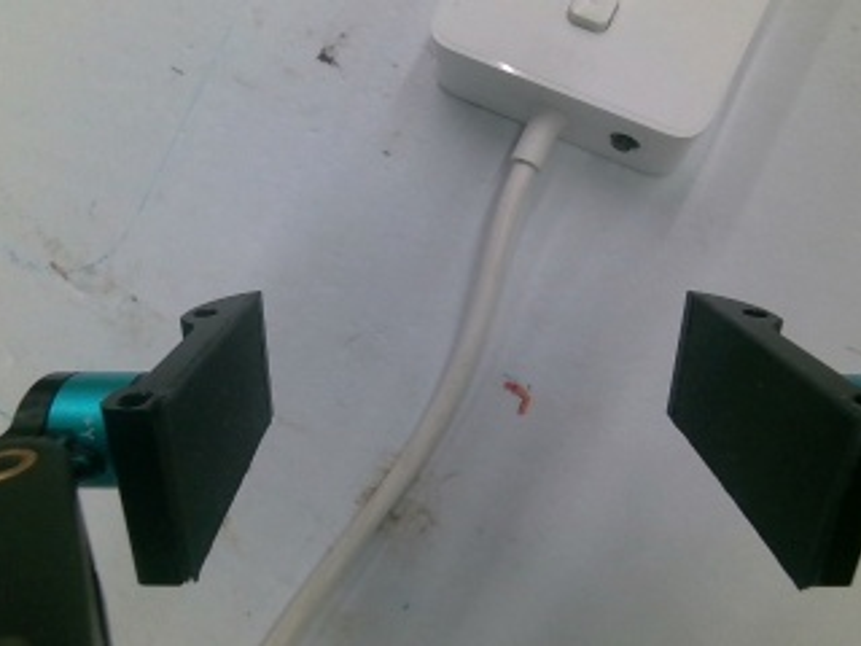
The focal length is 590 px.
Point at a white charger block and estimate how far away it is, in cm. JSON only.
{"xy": [636, 74], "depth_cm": 16.2}
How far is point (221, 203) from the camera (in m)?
0.208
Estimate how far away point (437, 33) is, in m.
0.171
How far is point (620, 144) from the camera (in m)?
0.176
